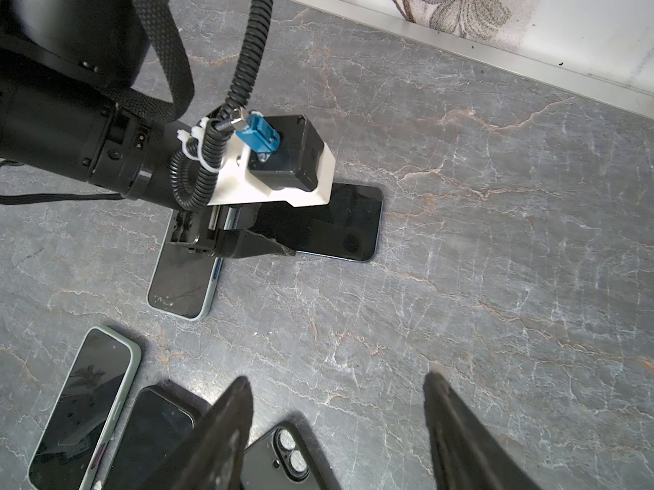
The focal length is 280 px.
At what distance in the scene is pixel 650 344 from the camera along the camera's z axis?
0.20 m

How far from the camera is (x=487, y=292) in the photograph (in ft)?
0.75

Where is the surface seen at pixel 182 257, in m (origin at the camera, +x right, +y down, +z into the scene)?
(-0.153, 0.011, 0.301)

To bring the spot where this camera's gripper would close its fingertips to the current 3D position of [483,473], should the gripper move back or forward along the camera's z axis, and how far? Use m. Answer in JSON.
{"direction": "back", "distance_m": 0.035}

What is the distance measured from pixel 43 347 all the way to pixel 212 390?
231 mm

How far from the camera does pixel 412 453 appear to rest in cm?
22.1

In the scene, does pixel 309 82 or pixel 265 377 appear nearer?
pixel 265 377

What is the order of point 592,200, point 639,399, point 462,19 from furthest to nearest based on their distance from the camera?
point 462,19
point 592,200
point 639,399

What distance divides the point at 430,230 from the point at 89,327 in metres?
0.39

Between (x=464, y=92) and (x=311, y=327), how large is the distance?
0.26 meters

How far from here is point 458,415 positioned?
76 mm

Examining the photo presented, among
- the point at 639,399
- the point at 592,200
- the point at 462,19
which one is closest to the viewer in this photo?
the point at 639,399

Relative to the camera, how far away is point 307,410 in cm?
24.8

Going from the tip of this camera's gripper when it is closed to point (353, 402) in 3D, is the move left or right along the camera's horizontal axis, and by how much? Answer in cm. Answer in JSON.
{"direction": "right", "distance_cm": 2.1}

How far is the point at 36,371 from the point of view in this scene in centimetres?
33.4

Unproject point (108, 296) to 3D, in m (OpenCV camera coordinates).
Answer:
(-0.250, 0.055, 0.330)

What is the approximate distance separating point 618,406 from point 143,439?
0.39m

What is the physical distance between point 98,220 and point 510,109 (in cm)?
48.2

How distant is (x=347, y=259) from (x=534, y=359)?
0.17 meters

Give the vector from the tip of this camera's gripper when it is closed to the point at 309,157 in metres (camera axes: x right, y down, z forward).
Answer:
(-0.011, -0.090, 0.046)

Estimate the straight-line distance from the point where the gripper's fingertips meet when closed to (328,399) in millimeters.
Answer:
168

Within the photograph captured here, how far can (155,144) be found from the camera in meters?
0.17

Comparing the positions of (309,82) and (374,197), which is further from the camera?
(309,82)

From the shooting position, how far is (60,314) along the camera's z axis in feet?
1.12

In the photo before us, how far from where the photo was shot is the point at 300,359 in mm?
258

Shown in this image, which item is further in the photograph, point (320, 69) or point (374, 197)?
point (320, 69)

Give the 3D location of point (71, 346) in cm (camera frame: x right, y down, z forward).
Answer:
(-28.9, 10.8, 32.9)
